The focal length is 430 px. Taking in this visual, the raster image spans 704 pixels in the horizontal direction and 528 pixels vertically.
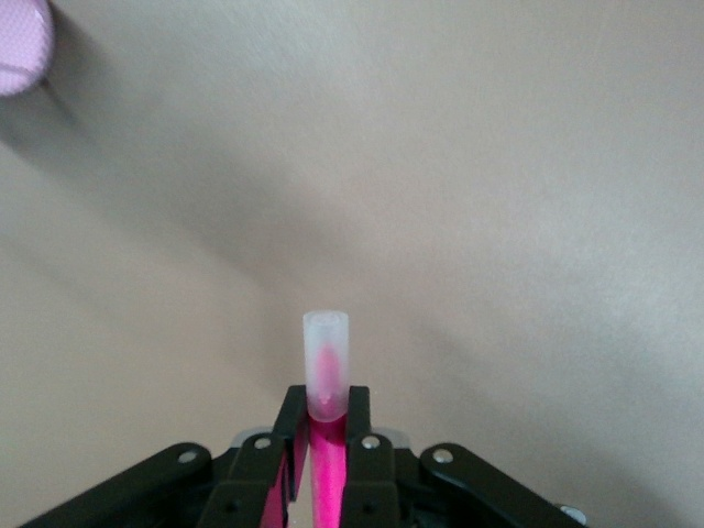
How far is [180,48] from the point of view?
9.61 inches

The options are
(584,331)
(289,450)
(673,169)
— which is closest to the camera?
(289,450)

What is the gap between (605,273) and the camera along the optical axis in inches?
9.56

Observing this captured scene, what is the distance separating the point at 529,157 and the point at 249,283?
183 mm

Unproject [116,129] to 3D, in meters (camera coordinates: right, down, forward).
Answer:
(-0.148, -0.086, 0.261)

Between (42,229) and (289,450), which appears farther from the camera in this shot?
(42,229)

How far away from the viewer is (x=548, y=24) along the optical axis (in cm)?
21.6

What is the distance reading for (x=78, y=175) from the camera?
0.272m

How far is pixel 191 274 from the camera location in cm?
27.9

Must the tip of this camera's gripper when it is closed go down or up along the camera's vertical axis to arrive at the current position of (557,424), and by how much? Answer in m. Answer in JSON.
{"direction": "down", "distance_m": 0.037}

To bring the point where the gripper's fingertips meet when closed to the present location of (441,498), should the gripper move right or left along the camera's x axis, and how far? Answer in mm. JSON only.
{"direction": "right", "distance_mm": 32}

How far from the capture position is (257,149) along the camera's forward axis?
0.829 ft

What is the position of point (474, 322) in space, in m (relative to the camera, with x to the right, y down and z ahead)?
(0.073, 0.033, 0.261)

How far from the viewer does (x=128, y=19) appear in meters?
0.244

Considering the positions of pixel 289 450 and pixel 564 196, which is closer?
pixel 289 450

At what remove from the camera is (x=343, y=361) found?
14.5 cm

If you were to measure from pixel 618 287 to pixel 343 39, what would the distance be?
209mm

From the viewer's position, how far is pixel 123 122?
259mm

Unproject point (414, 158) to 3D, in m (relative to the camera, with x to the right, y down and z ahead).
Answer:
(0.034, -0.062, 0.242)

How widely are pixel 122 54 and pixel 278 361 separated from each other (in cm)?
21.0

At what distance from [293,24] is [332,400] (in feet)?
0.660

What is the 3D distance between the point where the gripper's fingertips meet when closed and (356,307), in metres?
0.112

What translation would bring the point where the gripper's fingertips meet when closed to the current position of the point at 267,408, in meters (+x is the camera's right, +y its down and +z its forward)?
(-0.050, 0.035, 0.132)

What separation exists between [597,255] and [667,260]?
0.121ft

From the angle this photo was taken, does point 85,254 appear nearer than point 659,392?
No

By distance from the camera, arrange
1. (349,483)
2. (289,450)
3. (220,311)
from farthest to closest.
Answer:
1. (220,311)
2. (289,450)
3. (349,483)

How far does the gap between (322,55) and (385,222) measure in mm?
99
